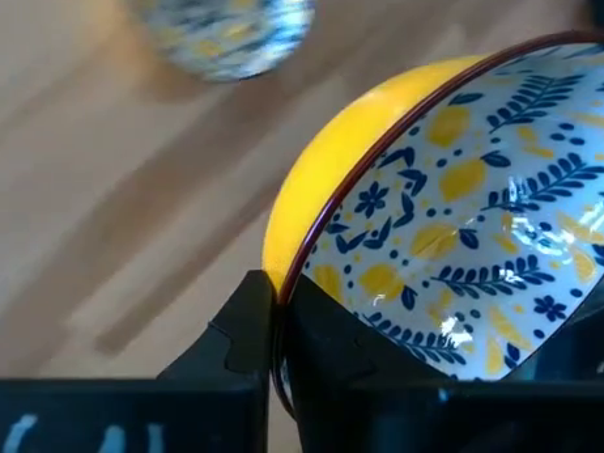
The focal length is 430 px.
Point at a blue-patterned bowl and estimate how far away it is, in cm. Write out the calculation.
Position in the image: (229, 26)
Edges: (149, 31), (305, 31)
Span in pixels = 305 - 149 = 156 px
True span ≈ 10.0 cm
Distance = focal length * true span / span in pixels = 430 * 10.0 / 156 = 27.6 cm
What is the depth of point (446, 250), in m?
0.15
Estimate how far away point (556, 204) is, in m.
0.14
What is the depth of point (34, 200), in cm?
25.6
